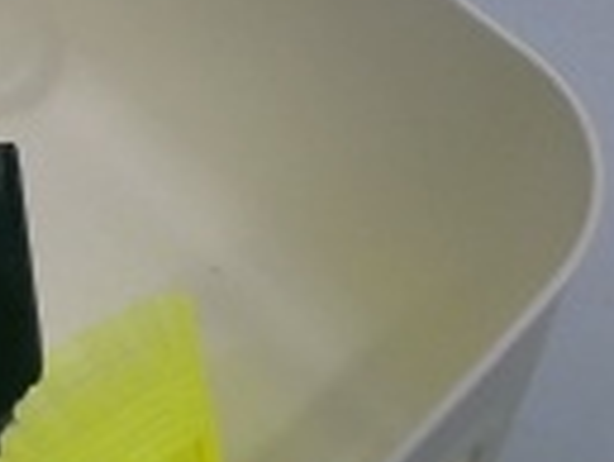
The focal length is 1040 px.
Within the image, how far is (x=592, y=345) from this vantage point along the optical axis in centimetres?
32.1

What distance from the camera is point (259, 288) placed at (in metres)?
0.327

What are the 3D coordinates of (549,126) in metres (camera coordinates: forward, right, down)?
(0.186, 0.045, -0.019)

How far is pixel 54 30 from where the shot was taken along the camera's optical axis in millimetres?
364

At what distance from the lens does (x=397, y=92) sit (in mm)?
227

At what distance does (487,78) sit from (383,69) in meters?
0.035

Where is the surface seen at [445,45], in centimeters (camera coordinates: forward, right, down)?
(20.2, 2.8, -3.7)

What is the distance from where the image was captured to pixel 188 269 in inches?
13.08

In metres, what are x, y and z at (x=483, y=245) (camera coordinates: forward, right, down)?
(0.234, 0.041, 0.003)

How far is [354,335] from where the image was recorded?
31.2cm

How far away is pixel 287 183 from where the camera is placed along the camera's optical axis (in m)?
0.301

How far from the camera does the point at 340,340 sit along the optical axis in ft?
1.032

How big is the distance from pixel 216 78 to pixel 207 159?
4.5 cm

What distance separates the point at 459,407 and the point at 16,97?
0.257 m

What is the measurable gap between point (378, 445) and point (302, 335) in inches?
1.62

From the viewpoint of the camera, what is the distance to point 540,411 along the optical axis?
0.311 meters
